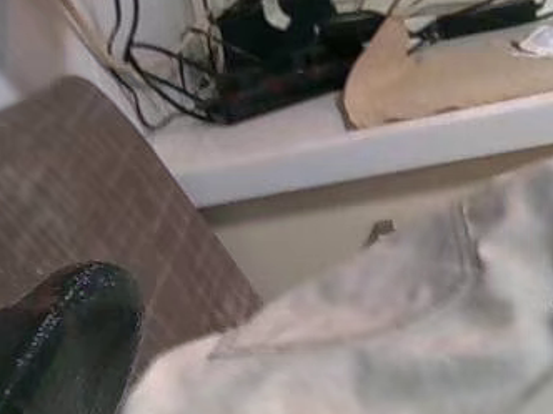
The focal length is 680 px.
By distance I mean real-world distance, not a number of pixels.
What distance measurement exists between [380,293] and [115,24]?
0.51 metres

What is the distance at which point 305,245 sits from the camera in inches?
23.61

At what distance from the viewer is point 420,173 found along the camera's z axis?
0.56 m

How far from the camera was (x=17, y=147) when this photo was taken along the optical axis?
1.382ft

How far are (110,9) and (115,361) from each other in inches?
27.49

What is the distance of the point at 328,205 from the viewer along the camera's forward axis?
0.58 m

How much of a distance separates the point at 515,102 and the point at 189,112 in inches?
14.30

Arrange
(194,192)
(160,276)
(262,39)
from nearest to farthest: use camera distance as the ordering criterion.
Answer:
(160,276) → (194,192) → (262,39)

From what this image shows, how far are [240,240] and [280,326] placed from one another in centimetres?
25.3

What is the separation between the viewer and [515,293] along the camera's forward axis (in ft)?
0.94

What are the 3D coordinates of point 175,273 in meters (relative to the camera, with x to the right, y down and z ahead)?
(-0.073, 0.049, 0.495)

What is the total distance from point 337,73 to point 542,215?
49.7cm

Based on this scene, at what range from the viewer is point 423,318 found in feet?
1.01

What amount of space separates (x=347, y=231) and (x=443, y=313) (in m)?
0.29

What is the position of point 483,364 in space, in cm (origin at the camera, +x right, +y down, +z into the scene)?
(8.1, 6.2, 26.1)

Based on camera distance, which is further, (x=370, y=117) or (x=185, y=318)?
(x=370, y=117)

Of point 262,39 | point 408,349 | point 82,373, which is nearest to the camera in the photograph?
point 82,373

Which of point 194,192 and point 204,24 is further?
point 204,24

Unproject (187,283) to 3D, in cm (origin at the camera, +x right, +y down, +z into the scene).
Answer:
(-6.6, 5.7, 50.3)

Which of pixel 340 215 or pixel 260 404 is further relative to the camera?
pixel 340 215

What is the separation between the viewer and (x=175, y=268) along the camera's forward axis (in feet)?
1.64

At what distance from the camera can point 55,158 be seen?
17.45 inches

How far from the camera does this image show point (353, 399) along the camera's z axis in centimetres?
28.0
